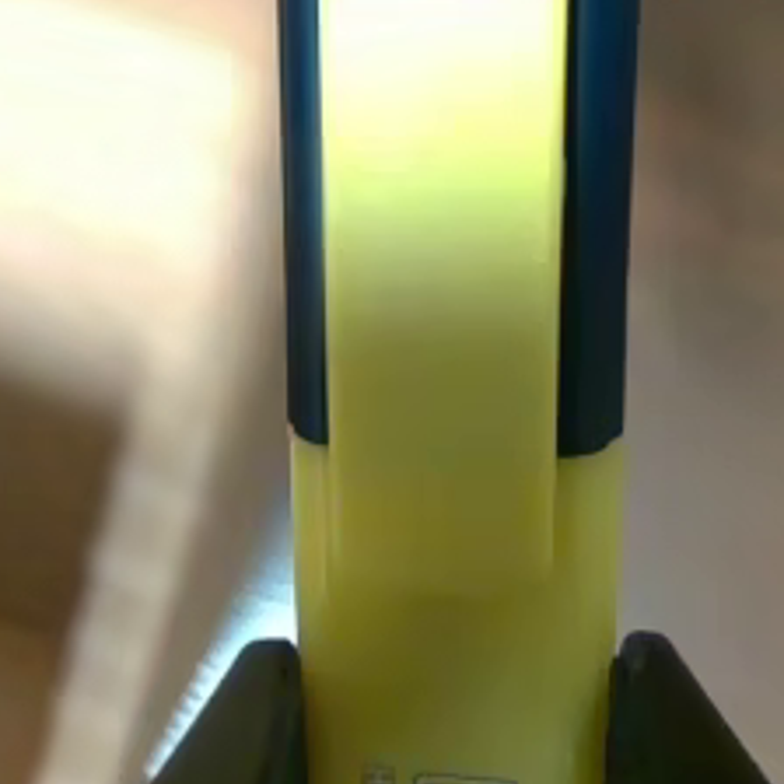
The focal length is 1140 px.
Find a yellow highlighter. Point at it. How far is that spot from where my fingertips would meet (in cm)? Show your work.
Where the fingertips would meet: at (442, 730), depth ≈ 9.5 cm
Yellow highlighter: at (460, 57), depth ≈ 7.2 cm
Ahead = object depth − fingertip depth = 7.2 − 9.5 = -2.3 cm
Right of the fingertips ≈ 0.1 cm
Down from the fingertips ≈ -5.1 cm
Total distance = √(ahead² + right² + down²) = √((-2.3)² + 0.1² + (-5.1)²) = 5.6 cm
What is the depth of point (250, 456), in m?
0.238
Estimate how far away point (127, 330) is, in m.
0.235
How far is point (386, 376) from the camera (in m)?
0.077
